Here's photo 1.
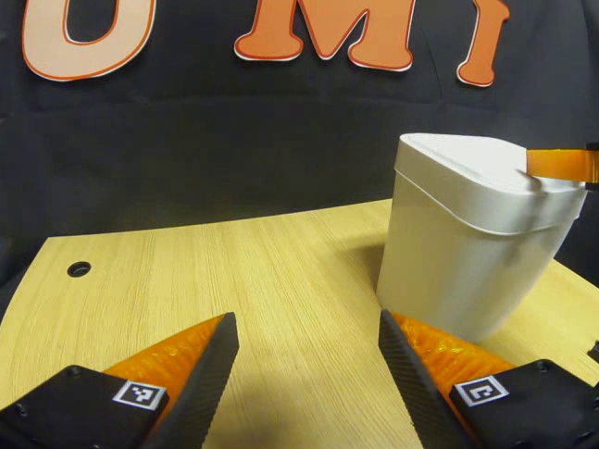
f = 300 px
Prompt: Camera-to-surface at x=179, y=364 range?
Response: 99 mm.

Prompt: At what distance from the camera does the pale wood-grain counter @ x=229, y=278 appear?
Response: 501 mm.

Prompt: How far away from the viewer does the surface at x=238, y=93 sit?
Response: 459 mm.

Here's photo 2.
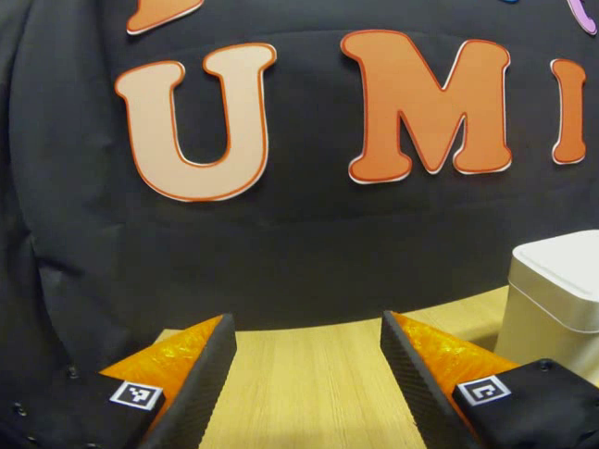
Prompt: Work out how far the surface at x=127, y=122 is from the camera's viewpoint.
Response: 473 mm.

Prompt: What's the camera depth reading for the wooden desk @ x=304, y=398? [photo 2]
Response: 440 mm.

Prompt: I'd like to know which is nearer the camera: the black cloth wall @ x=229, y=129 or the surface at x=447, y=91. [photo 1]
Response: The black cloth wall @ x=229, y=129.

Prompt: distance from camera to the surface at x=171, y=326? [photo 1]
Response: 395 mm.

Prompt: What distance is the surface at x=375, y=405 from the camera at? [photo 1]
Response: 294 mm.

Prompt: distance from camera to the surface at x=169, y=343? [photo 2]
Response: 112 mm.

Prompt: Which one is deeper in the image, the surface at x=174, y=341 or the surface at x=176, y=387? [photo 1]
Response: The surface at x=174, y=341.

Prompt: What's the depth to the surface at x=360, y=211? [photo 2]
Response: 544 mm.

